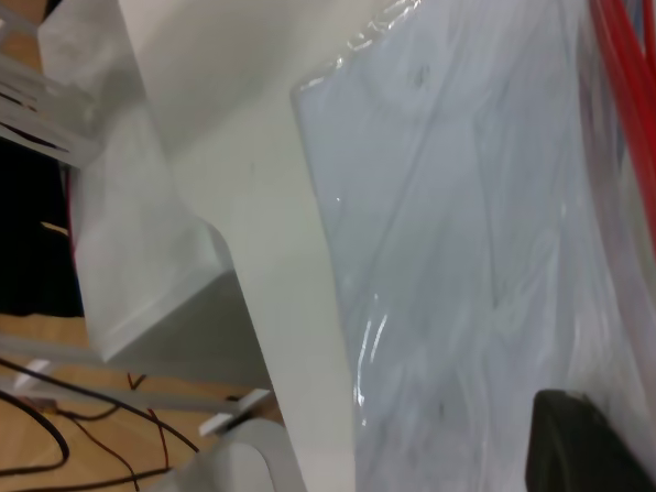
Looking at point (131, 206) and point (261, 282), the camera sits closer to point (261, 282).
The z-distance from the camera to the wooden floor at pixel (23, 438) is 190.2cm.
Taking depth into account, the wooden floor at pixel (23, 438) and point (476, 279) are 193.2cm apart.
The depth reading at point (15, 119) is 89.2cm.
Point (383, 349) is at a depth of 31.3cm.
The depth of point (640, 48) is 26.6cm.
